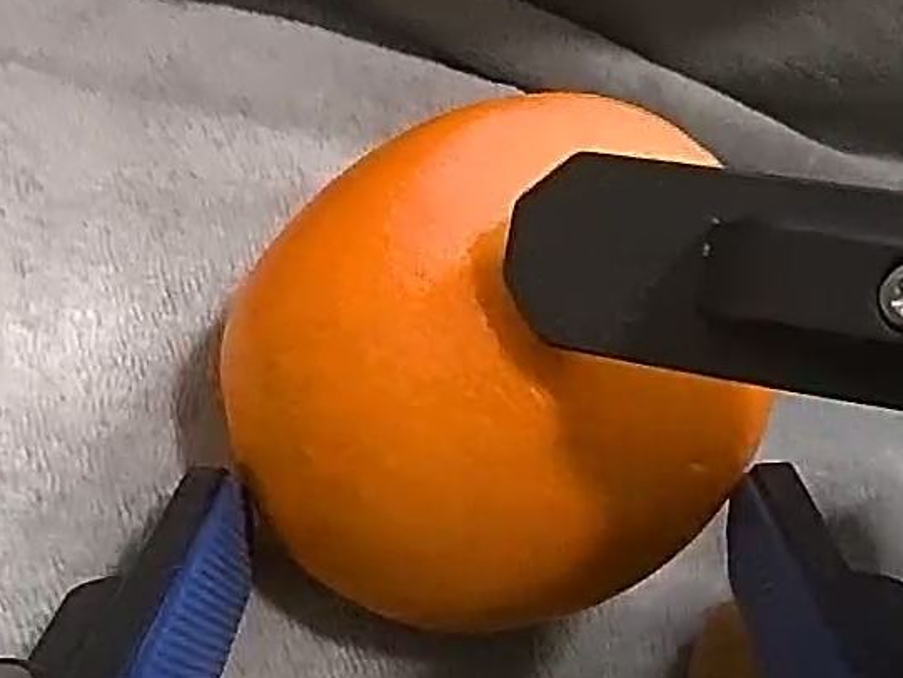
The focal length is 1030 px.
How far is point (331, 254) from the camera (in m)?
0.11
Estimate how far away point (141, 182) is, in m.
0.15
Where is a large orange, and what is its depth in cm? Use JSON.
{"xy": [446, 470], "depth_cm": 10.1}
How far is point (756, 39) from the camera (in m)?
0.23
